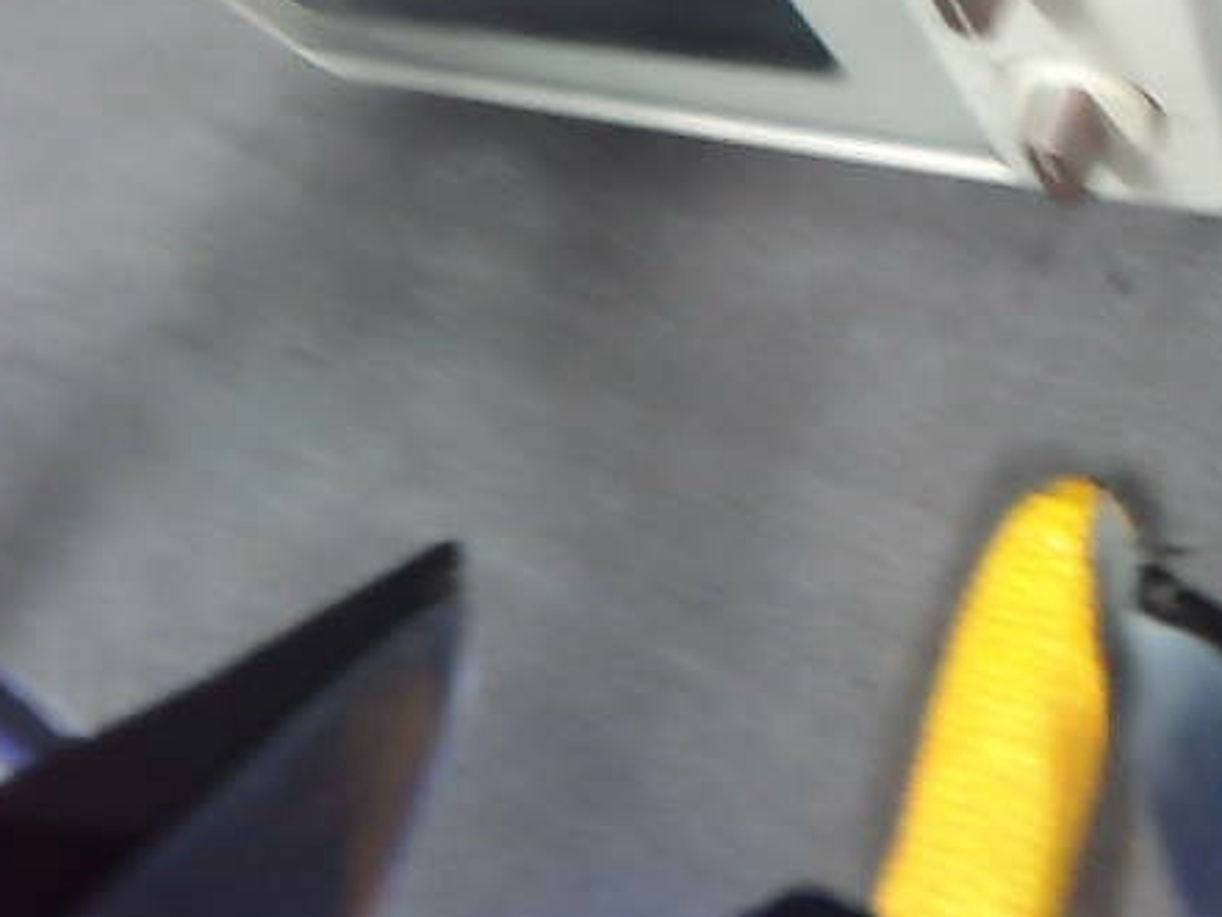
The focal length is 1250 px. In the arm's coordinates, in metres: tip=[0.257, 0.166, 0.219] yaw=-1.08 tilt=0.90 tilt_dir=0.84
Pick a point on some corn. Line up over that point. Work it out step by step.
Corn: pixel (1001, 754)
Going straight down, the gripper lands at: (1097, 784)
Gap right in the picture ≈ -0.020 m
Gap up in the picture ≈ 0.006 m
Picture right, in the arm's axes = (cos(yaw), sin(yaw)) = (cos(-1.08), sin(-1.08)) = (0.471, -0.882)
Picture up, in the arm's axes = (-sin(yaw), cos(yaw)) = (0.882, 0.471)
Move = gap right · picture right + gap up · picture up = -0.020 · (0.471, -0.882) + 0.006 · (0.882, 0.471) = (-0.004, 0.020) m
New position = tip + move = (0.257, 0.166) + (-0.004, 0.020) = (0.253, 0.186) m
Length of the move = √((-0.004)² + 0.020²) = 0.02040 m
Lined up before moving (within 0.02 m)? 0.02040 ≥ 0.02, so no
